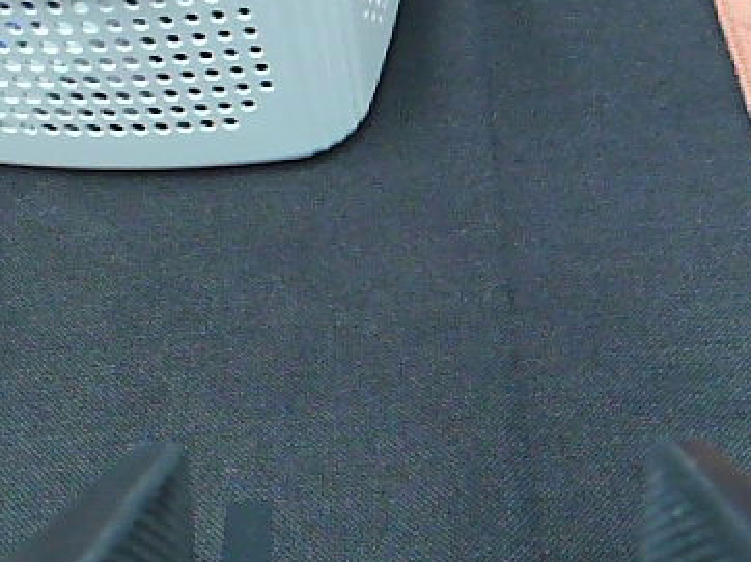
1. If the hand keeps moving straight where it points, how far until the fingertips are level with the basket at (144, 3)? Reply in plain English.
28.6 centimeters.
2. For alignment with the basket, how should the TCP move sideways and vertically in the tool frame? Reply in plain English.
It needs 9.4 centimeters left and 2.2 centimeters up.
